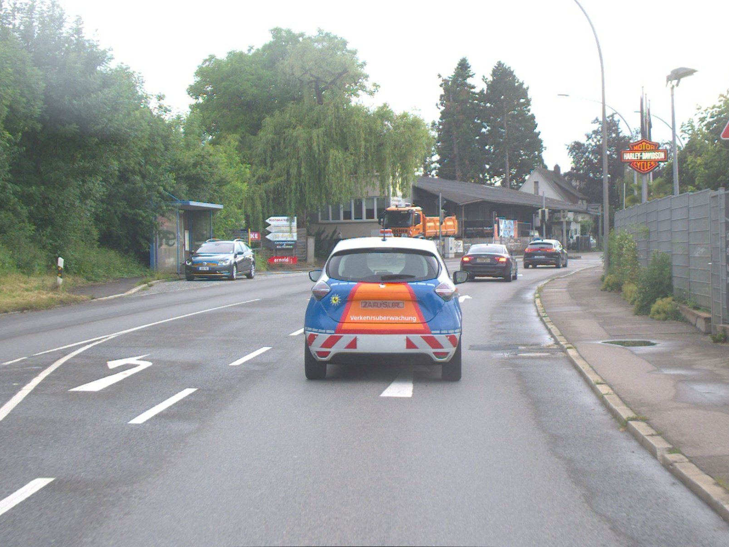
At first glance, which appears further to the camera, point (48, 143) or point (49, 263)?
point (48, 143)

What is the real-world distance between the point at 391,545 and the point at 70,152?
4211 centimetres

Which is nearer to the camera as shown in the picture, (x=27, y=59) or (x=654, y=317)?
(x=654, y=317)

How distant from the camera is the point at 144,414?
44.1 feet

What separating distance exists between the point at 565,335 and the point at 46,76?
26.0 m

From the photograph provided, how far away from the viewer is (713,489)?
931cm

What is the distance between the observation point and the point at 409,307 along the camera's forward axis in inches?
624

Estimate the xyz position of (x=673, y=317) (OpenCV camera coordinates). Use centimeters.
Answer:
(532, 74, 2697)

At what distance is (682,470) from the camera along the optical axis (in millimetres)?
10250

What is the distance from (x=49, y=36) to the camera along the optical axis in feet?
160

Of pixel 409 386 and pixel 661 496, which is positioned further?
pixel 409 386

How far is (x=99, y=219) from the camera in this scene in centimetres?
5154

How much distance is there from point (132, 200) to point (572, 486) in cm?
5005

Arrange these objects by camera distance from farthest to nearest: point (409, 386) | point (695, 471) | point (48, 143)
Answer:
point (48, 143), point (409, 386), point (695, 471)

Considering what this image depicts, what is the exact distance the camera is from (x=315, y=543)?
794cm

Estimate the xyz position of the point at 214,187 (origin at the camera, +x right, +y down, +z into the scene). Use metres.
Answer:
(-6.22, -3.55, 64.69)

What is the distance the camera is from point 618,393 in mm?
14971

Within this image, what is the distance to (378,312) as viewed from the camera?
15.9m

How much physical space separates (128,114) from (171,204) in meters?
10.1

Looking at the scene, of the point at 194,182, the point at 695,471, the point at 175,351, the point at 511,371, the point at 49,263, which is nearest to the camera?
the point at 695,471

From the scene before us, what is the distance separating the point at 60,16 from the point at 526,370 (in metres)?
34.7

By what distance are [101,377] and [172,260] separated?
1728 inches

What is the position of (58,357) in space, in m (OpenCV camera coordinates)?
(-3.83, 1.04, 19.50)
